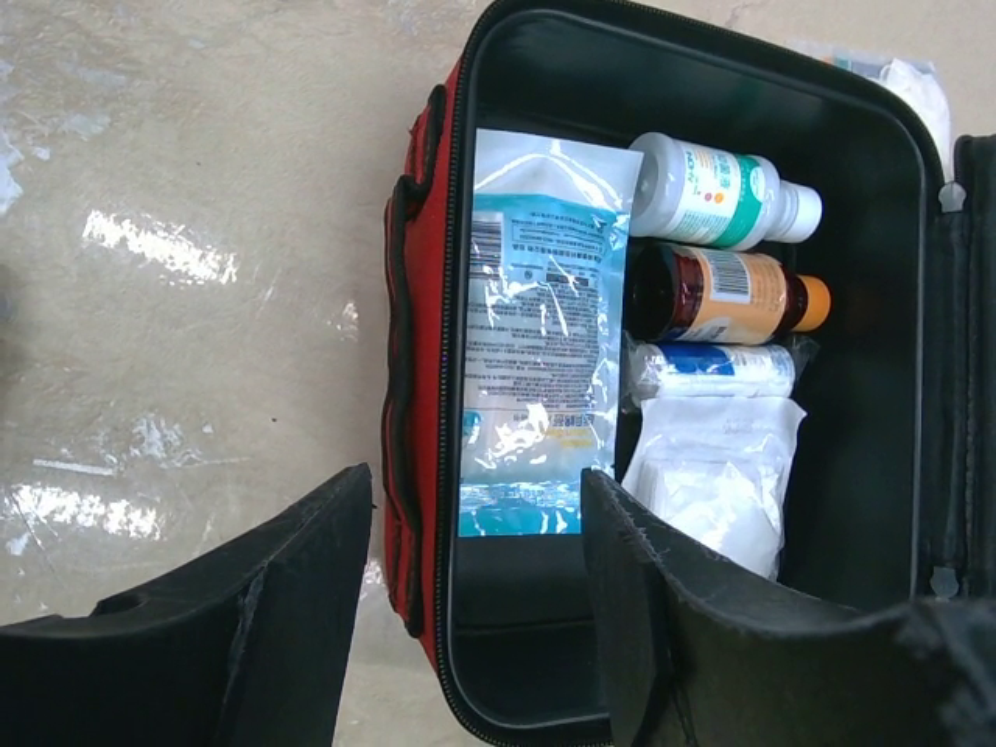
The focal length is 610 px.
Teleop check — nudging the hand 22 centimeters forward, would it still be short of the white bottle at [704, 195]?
Nope
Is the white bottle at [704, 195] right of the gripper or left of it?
right
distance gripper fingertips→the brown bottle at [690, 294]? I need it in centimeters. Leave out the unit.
15.5
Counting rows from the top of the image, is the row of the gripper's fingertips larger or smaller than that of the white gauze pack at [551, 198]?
Larger
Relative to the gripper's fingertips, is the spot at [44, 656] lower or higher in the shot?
Lower
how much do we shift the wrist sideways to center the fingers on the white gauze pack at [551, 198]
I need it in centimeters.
right 2.8
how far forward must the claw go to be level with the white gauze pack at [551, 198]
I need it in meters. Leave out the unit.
0.154
